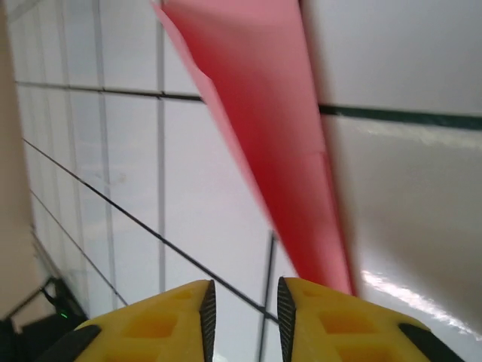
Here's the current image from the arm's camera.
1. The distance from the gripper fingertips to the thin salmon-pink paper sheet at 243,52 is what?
about 0.102 m
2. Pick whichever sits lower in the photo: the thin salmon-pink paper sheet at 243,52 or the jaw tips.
the jaw tips
